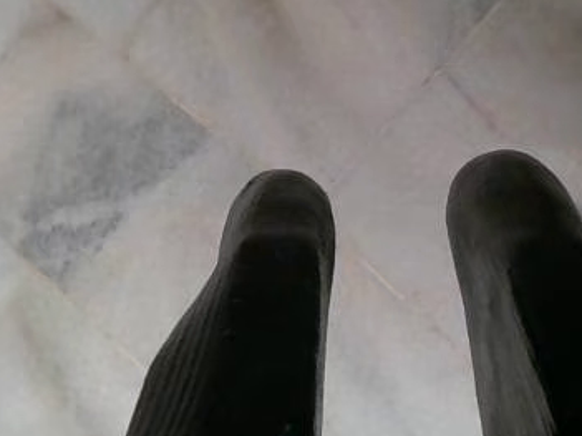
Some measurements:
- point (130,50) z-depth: 71 centimetres
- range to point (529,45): 59 centimetres
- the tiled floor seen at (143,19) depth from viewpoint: 70 centimetres
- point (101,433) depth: 76 centimetres
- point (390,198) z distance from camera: 64 centimetres
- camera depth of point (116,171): 72 centimetres
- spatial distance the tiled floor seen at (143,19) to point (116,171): 16 centimetres
